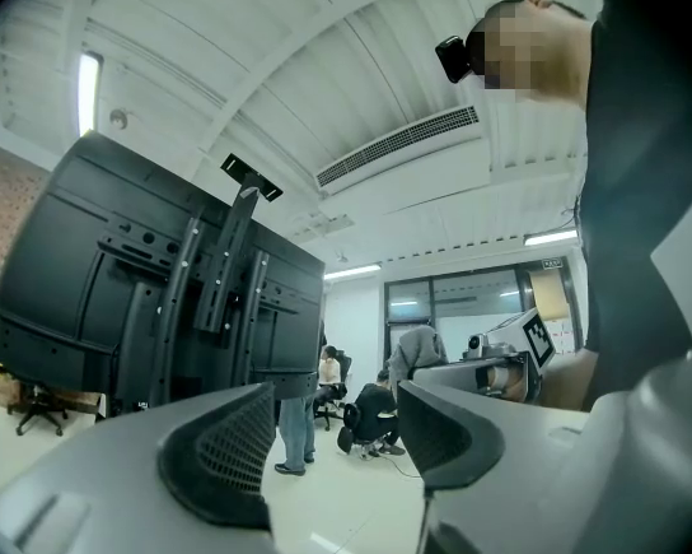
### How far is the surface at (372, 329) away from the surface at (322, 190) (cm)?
294.3

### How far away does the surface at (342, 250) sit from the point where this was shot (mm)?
3561

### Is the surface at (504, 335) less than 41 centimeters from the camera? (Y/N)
Y

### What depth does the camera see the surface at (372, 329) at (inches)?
152.3

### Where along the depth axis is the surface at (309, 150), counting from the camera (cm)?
165.5

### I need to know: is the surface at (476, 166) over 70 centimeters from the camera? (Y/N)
Y

